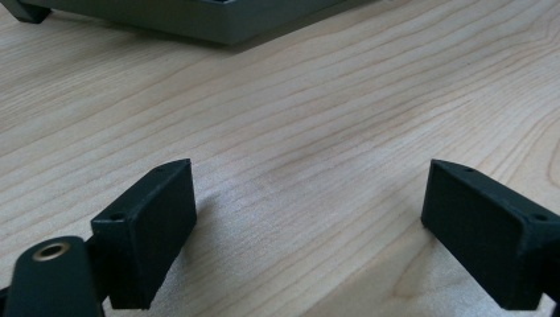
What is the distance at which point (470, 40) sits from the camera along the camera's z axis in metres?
0.21

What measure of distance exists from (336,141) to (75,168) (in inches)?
5.43

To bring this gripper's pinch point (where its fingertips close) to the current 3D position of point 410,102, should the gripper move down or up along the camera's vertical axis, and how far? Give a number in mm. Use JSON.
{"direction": "up", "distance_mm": 42}

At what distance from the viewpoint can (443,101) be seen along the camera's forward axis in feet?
0.57

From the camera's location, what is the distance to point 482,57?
0.641 ft

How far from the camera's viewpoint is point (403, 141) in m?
0.16

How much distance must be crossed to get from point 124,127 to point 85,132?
2.2 cm

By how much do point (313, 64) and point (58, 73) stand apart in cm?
16.8

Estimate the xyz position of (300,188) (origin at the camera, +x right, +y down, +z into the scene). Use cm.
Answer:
(1.0, 1.5, 14.2)

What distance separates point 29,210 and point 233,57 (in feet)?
0.46

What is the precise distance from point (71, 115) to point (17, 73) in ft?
0.20

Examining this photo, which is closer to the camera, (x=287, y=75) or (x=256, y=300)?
(x=256, y=300)

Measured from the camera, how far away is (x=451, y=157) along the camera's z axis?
0.15 metres

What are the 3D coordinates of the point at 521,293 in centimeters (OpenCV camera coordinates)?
(5.9, 3.3, 7.0)

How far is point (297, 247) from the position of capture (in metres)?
0.13

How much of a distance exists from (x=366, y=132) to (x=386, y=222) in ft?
0.17

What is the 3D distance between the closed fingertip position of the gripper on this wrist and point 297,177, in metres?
0.03

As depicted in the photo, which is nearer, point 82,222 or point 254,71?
point 82,222

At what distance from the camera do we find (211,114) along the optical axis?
0.550 feet

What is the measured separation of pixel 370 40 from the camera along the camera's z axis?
20.6cm

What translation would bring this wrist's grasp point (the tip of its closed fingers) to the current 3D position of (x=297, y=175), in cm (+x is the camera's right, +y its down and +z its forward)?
(-0.1, 0.1, 3.2)

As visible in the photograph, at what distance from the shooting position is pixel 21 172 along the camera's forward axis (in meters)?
0.15

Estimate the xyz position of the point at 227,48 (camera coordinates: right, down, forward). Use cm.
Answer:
(-3.7, -7.7, 20.0)

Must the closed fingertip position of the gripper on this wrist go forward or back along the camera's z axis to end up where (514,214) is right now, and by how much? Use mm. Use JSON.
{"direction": "back", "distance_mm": 47}
